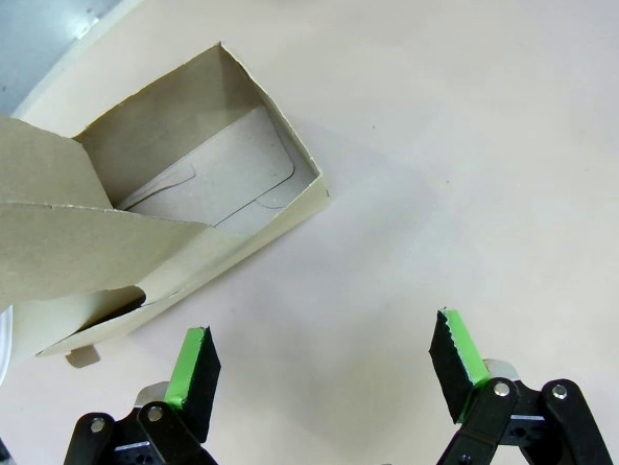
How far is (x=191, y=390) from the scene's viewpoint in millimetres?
100

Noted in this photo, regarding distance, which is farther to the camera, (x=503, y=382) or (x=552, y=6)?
(x=552, y=6)

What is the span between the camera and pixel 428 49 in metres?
0.240

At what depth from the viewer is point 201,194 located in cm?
25.3

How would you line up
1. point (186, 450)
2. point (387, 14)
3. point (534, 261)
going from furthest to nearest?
point (387, 14) > point (534, 261) > point (186, 450)

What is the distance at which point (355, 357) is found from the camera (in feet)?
0.764

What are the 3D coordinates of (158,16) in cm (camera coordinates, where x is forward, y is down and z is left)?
(27.0, -18.6, 12.9)

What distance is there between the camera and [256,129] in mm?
250

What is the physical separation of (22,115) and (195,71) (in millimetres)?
252

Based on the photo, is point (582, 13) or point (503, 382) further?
point (582, 13)

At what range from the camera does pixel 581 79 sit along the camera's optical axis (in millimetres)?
223

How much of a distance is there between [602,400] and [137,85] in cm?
44.3

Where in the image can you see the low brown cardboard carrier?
(210, 199)

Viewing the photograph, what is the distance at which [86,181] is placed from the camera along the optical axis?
0.154 metres

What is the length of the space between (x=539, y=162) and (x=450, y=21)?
0.400ft

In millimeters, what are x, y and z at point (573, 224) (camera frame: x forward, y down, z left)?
(219, -6, -184)

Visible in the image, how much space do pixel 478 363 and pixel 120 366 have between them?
10.08 inches

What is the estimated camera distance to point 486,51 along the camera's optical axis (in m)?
0.234
